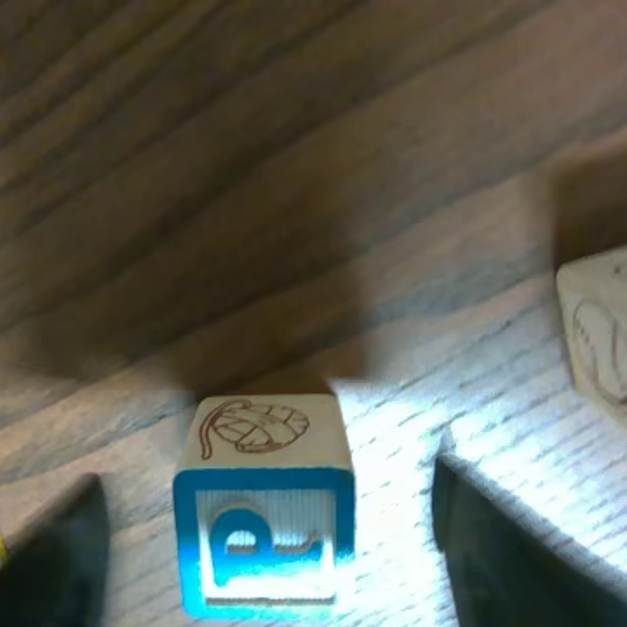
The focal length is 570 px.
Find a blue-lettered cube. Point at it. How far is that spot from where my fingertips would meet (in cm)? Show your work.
Where the fingertips would meet: at (258, 518), depth: about 9.5 cm
Blue-lettered cube: at (262, 488), depth: about 9.0 cm
Ahead = object depth - fingertip depth = 9.0 - 9.5 = -0.5 cm
Right of the fingertips: about 0.1 cm
Down from the fingertips: about -0.6 cm
Distance = sqrt(ahead^2 + right^2 + down^2) = sqrt((-0.5)^2 + 0.1^2 + (-0.6)^2) = 0.8 cm
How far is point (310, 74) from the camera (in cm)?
10.4
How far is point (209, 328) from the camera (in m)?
0.116
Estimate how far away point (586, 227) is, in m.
0.108
